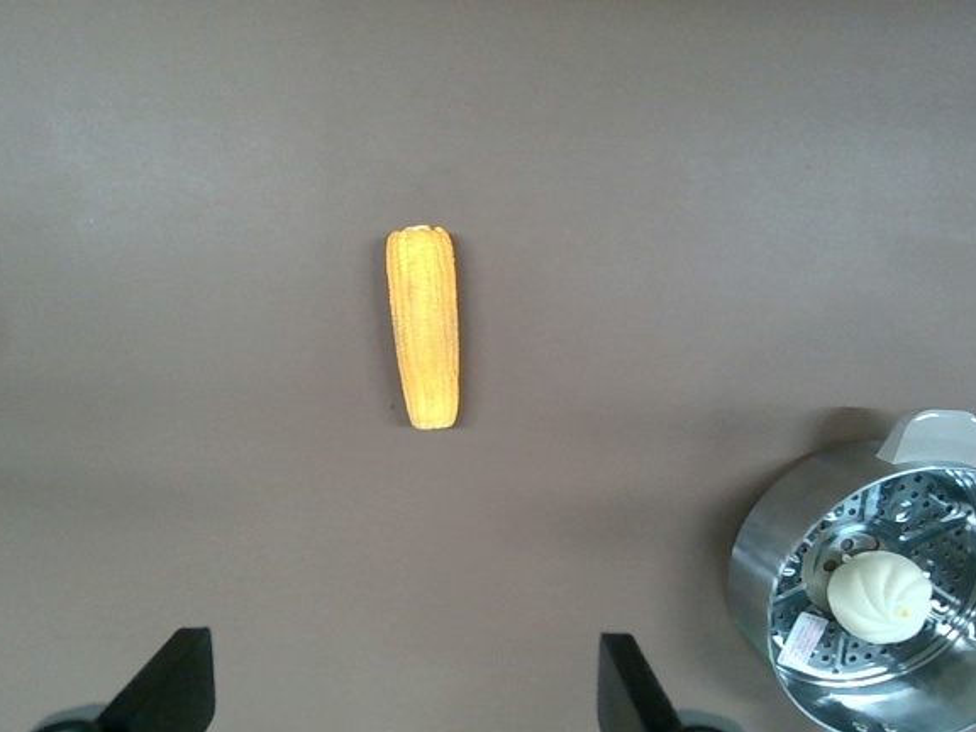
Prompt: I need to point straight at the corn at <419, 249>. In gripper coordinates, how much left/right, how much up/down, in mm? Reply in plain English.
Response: In gripper coordinates, pointing the fingers straight at the corn at <419, 249> calls for a shift of 12mm to the left and 138mm up.

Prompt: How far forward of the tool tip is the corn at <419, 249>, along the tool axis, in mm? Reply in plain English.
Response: For the fingertips to be even with the corn at <419, 249>, the arm must advance 329mm.

